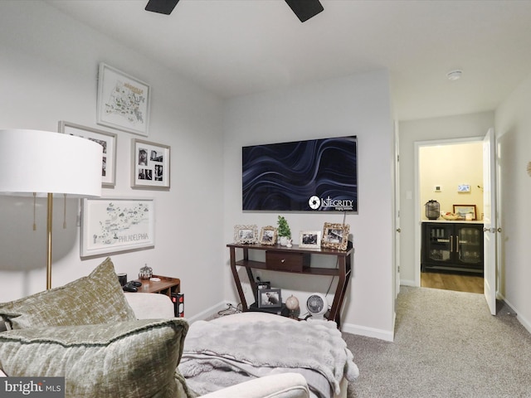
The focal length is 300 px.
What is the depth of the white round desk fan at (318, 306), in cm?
278.3
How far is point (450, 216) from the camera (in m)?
5.39
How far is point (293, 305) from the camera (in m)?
2.90
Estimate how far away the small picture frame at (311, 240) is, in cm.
283.4
